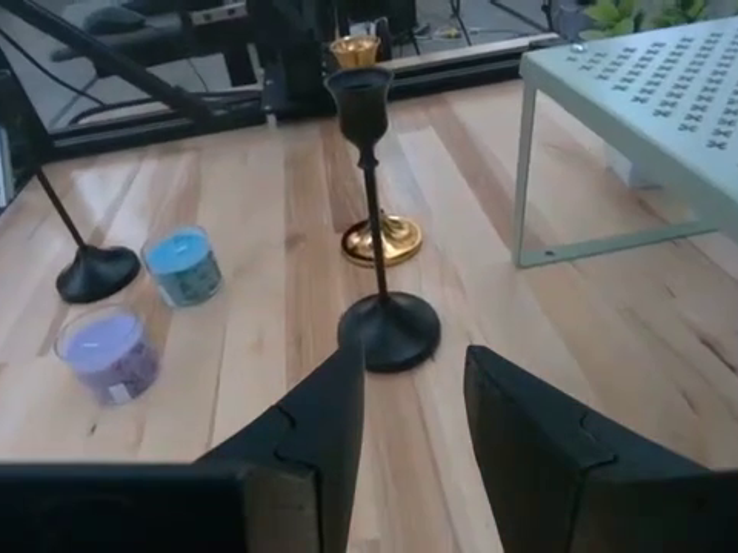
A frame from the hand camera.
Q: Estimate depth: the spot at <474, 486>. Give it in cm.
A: 24.7 centimeters
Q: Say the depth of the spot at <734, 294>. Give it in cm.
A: 32.5 centimeters
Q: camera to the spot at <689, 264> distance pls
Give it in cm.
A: 35.0 centimeters
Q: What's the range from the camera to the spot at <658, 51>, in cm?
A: 25.6 centimeters
